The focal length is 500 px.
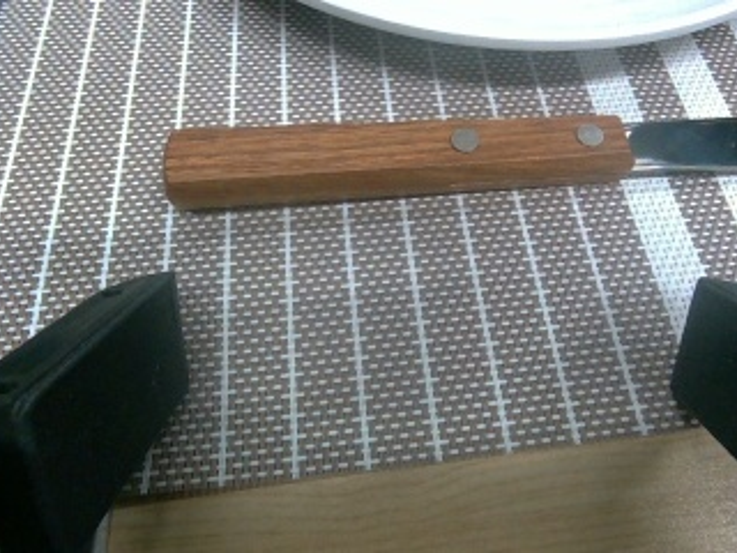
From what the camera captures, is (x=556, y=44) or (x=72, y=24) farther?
(x=72, y=24)

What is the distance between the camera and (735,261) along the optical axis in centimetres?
10.5

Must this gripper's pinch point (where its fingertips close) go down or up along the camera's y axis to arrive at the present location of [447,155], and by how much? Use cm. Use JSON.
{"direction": "up", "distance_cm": 3.2}

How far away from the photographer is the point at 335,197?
0.108 m

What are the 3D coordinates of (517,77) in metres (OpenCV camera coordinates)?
(0.038, -0.051, 0.127)

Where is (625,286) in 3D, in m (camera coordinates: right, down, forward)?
(0.054, 0.002, 0.103)

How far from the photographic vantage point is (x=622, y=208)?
110 mm

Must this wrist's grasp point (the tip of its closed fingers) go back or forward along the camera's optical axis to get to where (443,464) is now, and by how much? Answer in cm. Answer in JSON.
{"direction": "back", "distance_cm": 2.3}

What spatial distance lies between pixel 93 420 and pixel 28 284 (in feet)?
0.189

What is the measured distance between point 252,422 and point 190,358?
1.8 centimetres

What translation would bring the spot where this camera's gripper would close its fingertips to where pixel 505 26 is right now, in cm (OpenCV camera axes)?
(1.8, -6.4, 0.2)

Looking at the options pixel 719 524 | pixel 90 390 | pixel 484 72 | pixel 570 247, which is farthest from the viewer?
pixel 484 72

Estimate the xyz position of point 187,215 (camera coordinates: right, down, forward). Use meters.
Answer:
(-0.040, -0.013, 0.111)

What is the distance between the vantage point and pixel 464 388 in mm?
94

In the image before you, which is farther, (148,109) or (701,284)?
(148,109)

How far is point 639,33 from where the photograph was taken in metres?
0.108

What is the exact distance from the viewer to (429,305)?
101 millimetres

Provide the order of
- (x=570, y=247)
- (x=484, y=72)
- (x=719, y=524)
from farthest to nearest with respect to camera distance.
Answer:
(x=484, y=72) > (x=570, y=247) > (x=719, y=524)

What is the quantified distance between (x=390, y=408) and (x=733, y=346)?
0.056m

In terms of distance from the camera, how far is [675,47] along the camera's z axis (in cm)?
13.1

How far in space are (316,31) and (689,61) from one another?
0.100 meters

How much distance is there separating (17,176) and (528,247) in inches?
4.61

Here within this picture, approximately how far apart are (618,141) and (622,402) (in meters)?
0.055

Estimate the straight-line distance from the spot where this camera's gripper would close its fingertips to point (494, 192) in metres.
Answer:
0.030

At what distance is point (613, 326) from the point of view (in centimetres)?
9.9

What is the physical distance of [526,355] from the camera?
3.81 inches

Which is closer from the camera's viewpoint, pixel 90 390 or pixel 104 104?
pixel 90 390
